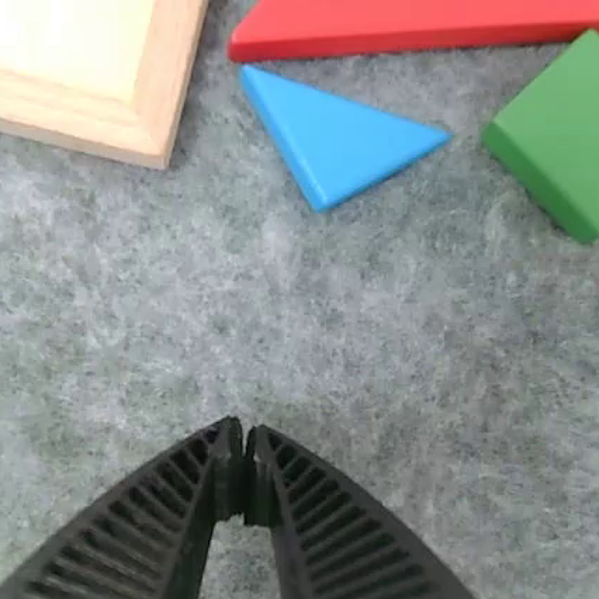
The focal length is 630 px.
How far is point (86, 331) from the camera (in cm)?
13.5
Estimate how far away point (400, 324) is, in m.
0.145
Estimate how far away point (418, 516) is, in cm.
14.2
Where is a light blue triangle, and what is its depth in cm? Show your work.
Position in the image: (339, 135)
Opposite edges: (309, 205), (346, 98)
Apparent size = sqrt((346 - 309)^2 + (205 - 98)^2) = 113 px
Physical size: about 2.4 cm
Depth = focal length * physical size / apparent size = 630 * 2.4 / 113 = 13.4 cm
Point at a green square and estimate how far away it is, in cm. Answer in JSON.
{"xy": [585, 135], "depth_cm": 14.1}
